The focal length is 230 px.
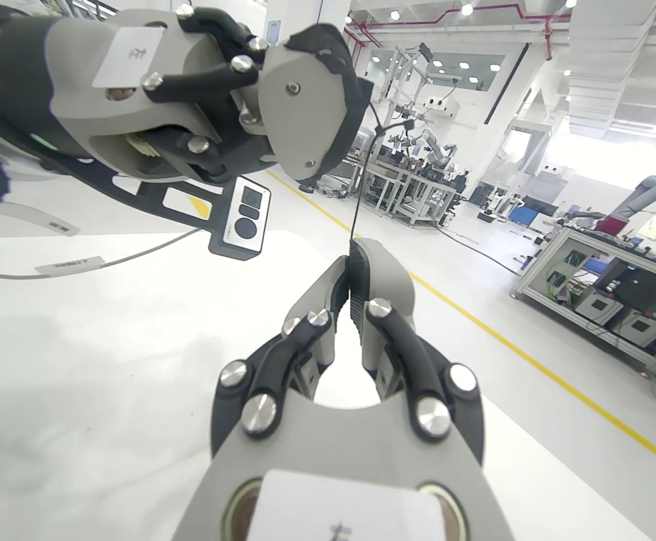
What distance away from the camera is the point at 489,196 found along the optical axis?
615.8cm

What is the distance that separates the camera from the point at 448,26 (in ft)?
17.287

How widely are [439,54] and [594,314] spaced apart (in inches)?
258.54

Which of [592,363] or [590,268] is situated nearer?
[592,363]

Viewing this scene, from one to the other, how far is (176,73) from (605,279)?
3.873 metres

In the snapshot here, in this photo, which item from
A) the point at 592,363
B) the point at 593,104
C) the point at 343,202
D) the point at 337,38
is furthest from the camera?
the point at 593,104

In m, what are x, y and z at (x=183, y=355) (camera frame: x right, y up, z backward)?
(-0.203, -0.127, -0.282)

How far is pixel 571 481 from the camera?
315mm

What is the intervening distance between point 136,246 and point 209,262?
0.119 m

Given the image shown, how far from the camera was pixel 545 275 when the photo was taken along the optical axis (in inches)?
100.10

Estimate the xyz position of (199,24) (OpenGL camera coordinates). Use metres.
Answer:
(-0.065, 0.101, -0.101)

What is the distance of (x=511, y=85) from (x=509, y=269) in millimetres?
4681

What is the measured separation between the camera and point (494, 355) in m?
1.657

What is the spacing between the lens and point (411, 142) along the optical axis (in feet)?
11.742

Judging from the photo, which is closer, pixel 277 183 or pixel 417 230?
pixel 277 183

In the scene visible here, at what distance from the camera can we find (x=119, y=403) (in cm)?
22.2

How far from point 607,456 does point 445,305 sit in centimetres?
118.2

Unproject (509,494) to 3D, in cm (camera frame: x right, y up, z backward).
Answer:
(19.6, -29.4, -27.6)

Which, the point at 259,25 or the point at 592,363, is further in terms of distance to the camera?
the point at 259,25

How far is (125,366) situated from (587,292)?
3.565m

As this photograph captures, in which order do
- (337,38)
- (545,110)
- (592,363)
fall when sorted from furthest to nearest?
(545,110) → (592,363) → (337,38)

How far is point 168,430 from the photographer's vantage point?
0.219 meters

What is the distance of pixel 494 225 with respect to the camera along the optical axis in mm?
5976
